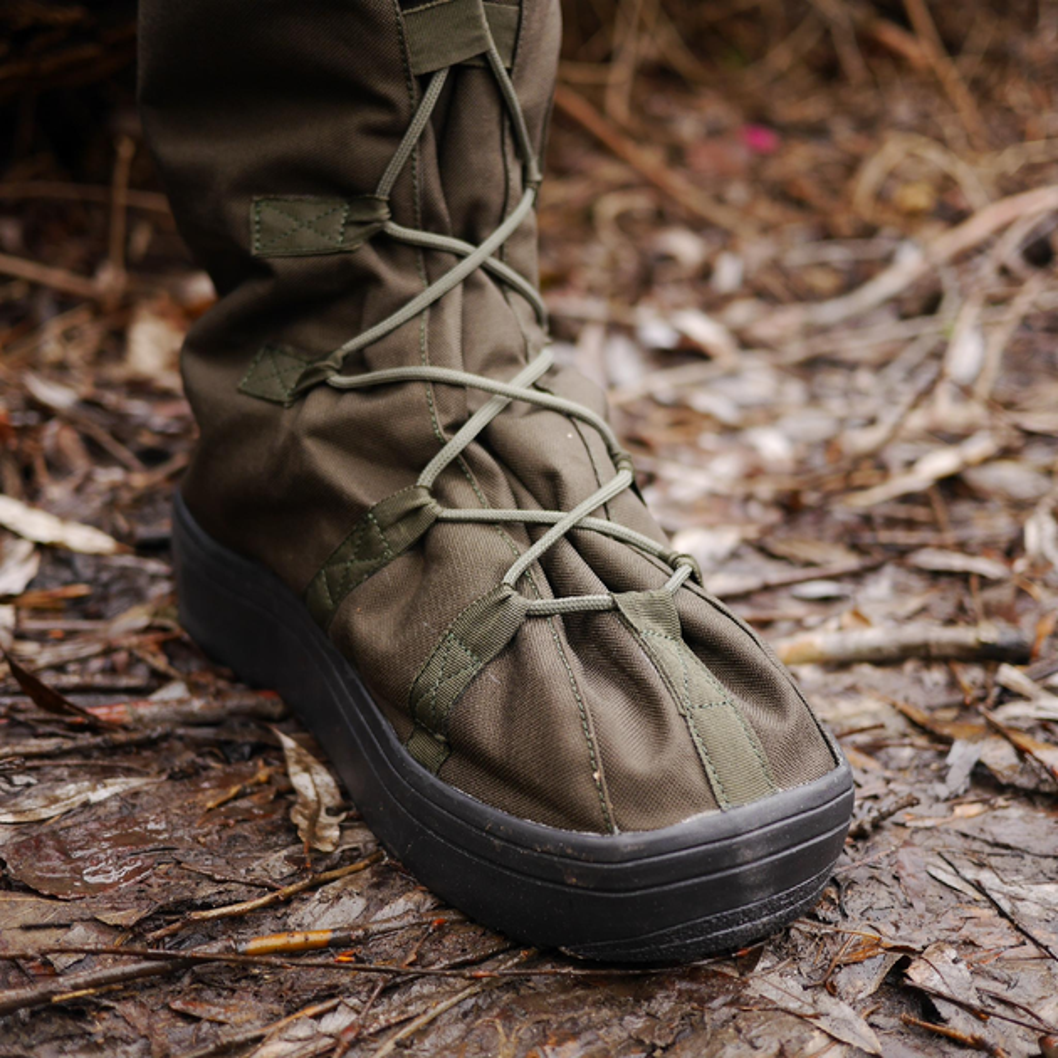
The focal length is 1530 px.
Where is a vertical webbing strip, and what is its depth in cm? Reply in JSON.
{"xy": [701, 702], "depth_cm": 43.9}
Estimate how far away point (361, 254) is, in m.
0.486
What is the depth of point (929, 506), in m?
0.733
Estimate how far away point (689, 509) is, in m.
0.736
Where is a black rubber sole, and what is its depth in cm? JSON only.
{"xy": [496, 845], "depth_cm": 43.7}
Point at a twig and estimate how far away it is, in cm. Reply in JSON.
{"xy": [906, 645], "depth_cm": 59.6}
